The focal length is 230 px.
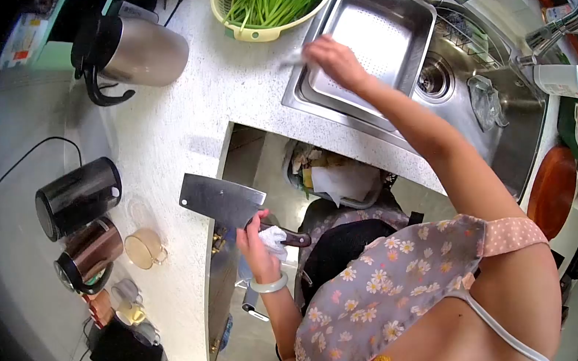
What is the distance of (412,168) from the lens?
451 mm

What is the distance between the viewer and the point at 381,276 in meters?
0.24

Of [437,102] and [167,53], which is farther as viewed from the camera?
[437,102]

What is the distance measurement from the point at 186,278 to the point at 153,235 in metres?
0.16

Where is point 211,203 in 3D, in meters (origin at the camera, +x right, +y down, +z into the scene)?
(-0.151, 0.043, 0.422)

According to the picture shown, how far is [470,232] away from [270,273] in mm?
332

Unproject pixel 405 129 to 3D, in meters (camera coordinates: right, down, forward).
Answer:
(0.182, -0.086, 0.320)

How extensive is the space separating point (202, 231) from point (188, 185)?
0.16m

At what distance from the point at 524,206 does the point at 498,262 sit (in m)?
0.66

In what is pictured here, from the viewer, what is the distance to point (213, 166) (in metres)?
0.49

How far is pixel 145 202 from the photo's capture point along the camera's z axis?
1.732 ft

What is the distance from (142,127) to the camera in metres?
0.47

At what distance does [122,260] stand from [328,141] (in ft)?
2.50

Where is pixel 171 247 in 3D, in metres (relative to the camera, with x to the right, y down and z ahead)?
(-0.337, 0.179, 0.555)

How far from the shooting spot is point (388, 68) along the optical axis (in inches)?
19.39

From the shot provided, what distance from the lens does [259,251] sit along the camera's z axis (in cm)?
38.5

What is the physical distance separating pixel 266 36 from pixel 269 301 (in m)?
0.47

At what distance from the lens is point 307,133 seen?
0.45 meters

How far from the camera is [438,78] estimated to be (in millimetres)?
629
